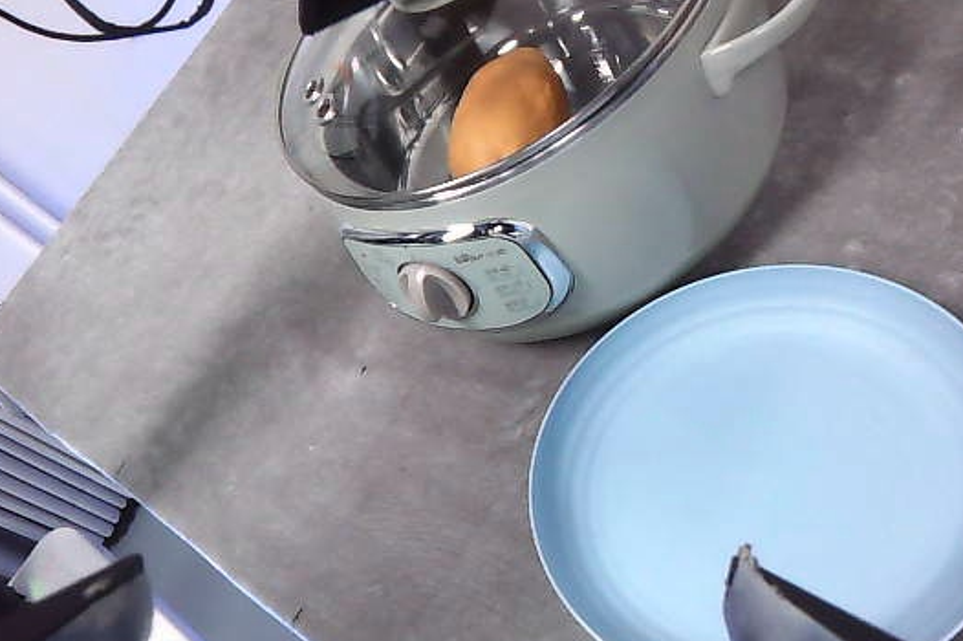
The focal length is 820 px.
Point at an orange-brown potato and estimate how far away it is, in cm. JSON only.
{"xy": [504, 107], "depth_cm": 41.3}
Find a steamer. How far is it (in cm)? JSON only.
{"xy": [610, 202], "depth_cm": 36.4}
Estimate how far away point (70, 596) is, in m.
0.111
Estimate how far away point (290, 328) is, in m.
0.584
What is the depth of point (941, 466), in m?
0.336
